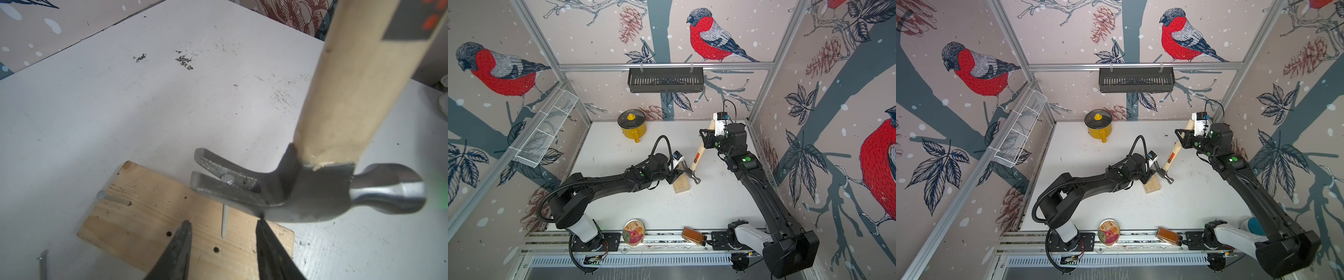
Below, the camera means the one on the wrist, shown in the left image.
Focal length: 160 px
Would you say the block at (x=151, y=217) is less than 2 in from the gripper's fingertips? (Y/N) N
